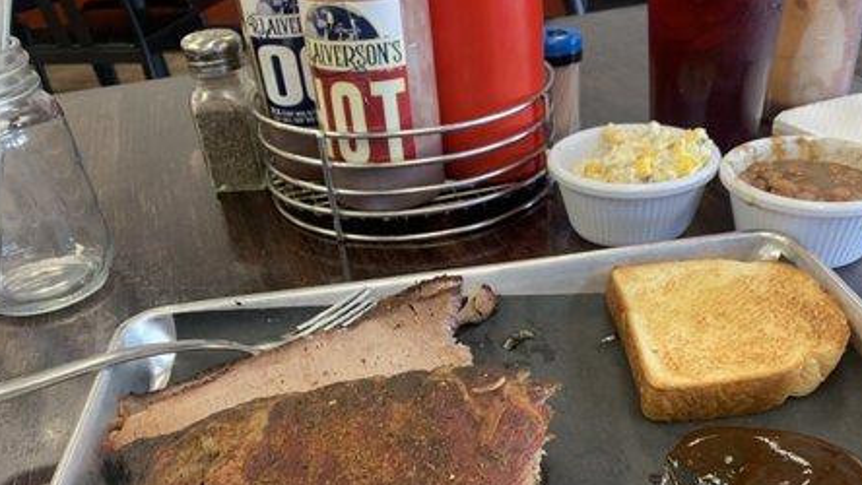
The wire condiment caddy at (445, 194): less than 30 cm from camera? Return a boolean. false
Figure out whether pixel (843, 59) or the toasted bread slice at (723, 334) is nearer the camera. the toasted bread slice at (723, 334)
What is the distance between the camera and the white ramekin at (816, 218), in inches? 24.1 in
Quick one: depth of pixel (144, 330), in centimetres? 58.8 cm
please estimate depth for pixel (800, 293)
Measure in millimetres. 578 mm
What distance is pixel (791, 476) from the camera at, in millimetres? 506 mm
